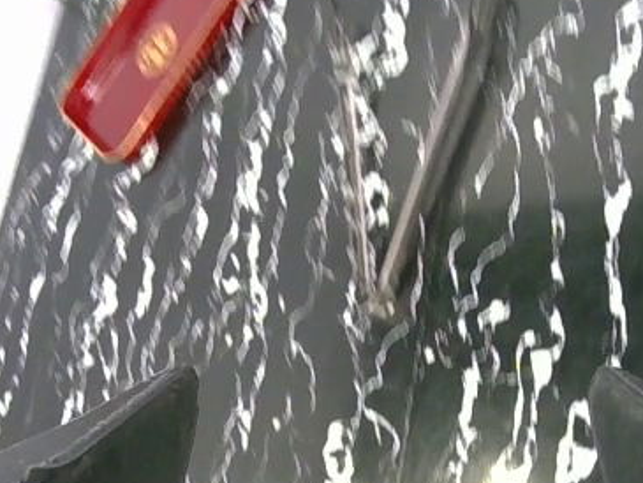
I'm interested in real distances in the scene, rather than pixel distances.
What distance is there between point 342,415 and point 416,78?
10.51 inches

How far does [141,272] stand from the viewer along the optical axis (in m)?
0.675

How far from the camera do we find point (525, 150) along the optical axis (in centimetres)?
47.1

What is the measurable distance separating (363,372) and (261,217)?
0.179 metres

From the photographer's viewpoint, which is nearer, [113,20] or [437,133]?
[437,133]

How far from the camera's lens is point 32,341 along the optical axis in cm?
74.6

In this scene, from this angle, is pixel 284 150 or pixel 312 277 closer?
pixel 312 277

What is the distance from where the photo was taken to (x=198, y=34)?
2.421 feet

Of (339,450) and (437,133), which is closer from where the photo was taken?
(339,450)

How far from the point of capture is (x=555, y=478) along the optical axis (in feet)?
1.270

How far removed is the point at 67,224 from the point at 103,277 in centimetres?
10.3

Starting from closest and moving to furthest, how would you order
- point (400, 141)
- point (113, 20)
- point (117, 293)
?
point (400, 141), point (117, 293), point (113, 20)

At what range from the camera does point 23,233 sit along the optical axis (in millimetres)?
822

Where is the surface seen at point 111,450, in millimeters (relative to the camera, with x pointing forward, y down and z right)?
(108, 32, -32)

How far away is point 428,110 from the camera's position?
0.533 m

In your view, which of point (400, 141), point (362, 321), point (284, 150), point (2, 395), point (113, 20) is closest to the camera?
point (362, 321)

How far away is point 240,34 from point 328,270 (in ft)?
0.949

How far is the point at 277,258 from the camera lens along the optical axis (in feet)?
1.893

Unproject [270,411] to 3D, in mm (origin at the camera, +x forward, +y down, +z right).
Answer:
(529, 131, -39)

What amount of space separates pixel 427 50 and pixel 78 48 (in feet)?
1.658

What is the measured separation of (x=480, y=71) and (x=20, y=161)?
60.0 centimetres

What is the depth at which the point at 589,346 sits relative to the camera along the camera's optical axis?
1.315 ft

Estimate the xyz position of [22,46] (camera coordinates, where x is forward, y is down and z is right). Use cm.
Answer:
(94.7, -24.8, -38.1)
